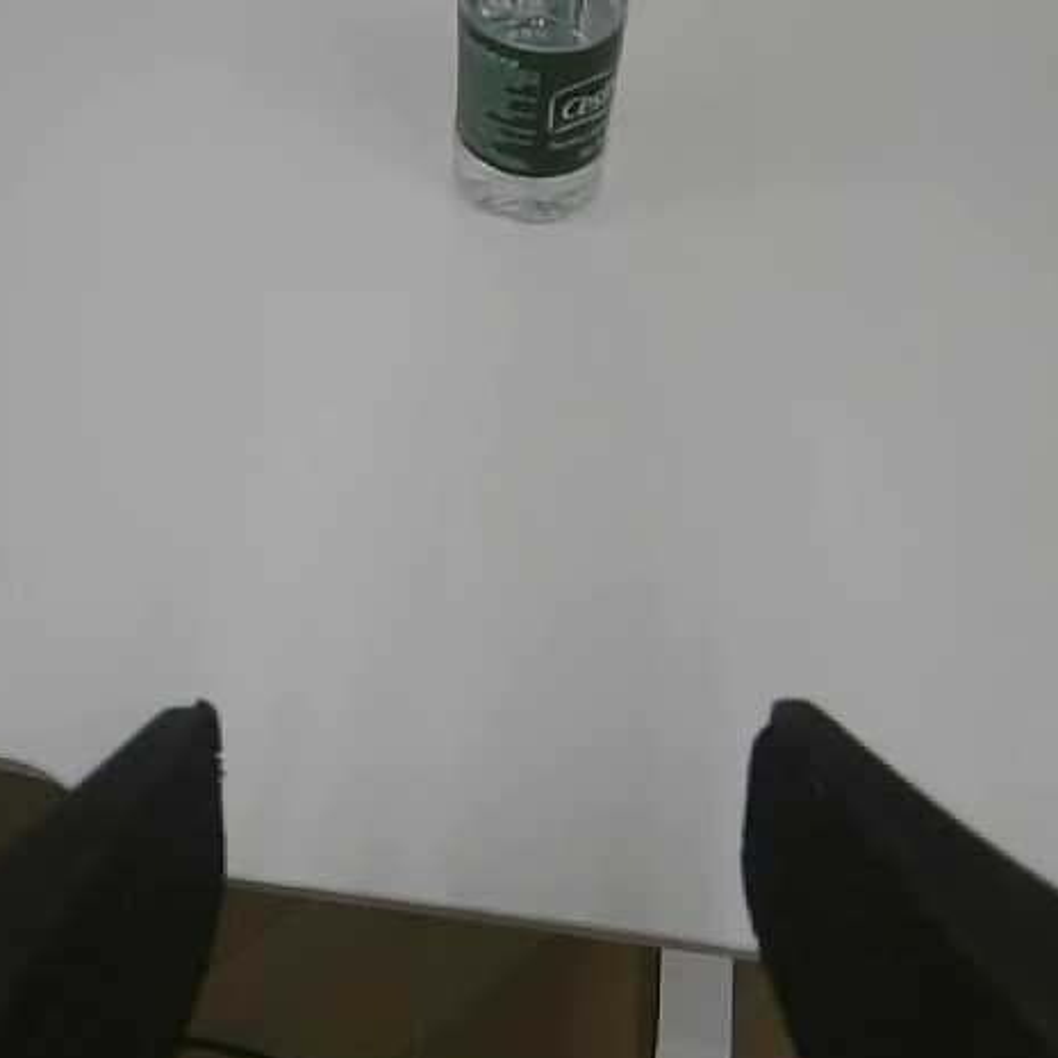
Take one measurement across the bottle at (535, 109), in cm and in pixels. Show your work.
Physical size ~ 5.4 cm
Edge pixels: (459, 107), (609, 112)
Size in pixels = sqrt((609 - 459)**2 + (112 - 107)**2) = 150 px
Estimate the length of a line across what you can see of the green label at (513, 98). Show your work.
Physical size ~ 5.4 cm
Edge pixels: (458, 95), (610, 104)
Size in pixels = sqrt((610 - 458)**2 + (104 - 95)**2) = 152 px
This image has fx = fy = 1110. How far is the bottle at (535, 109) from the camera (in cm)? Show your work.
Depth = focal length * physical size / size in pixels = 1110 * 5.4 / 150 = 40.0 cm
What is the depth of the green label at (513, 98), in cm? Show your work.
Depth = focal length * physical size / size in pixels = 1110 * 5.4 / 152 = 39.4 cm
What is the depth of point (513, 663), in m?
0.348
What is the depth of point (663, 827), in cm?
32.6
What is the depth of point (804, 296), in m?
0.422
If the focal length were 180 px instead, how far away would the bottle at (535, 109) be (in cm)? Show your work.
Depth = focal length * physical size / size in pixels = 180 * 5.4 / 150 = 6.5 cm
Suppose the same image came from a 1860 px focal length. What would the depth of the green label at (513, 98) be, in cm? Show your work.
Depth = focal length * physical size / size in pixels = 1860 * 5.4 / 152 = 66.1 cm
